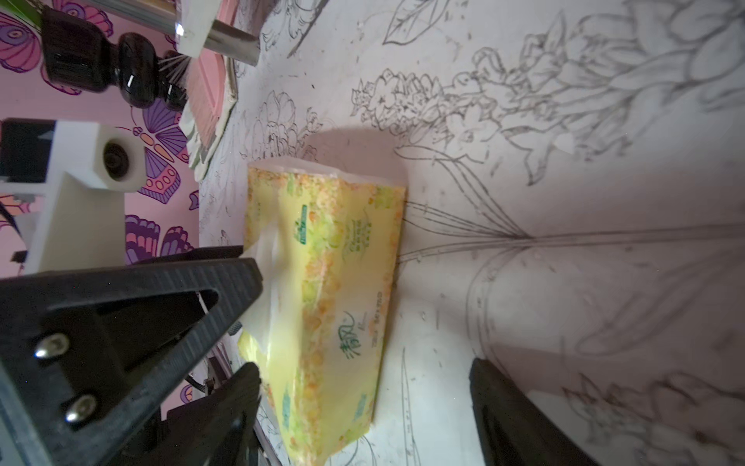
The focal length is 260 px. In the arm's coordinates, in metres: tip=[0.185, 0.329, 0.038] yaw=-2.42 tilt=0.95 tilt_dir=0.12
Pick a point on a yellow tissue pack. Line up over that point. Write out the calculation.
Yellow tissue pack: pixel (335, 214)
Going straight down, the gripper lands at: (424, 351)
Gap right in the picture ≈ -0.010 m
Gap up in the picture ≈ 0.055 m
Picture right, in the arm's axes = (cos(yaw), sin(yaw)) = (cos(-2.42), sin(-2.42)) = (-0.751, -0.661)
Picture up, in the arm's axes = (-sin(yaw), cos(yaw)) = (0.661, -0.751)
Move = gap right · picture right + gap up · picture up = -0.010 · (-0.751, -0.661) + 0.055 · (0.661, -0.751) = (0.044, -0.035) m
New position = tip + move = (0.185, 0.329) + (0.044, -0.035) = (0.229, 0.294) m
Distance to move = √(0.044² + (-0.035)²) = 0.056 m
Lined up before the move (within 0.02 m)? 0.056 ≥ 0.02, so no
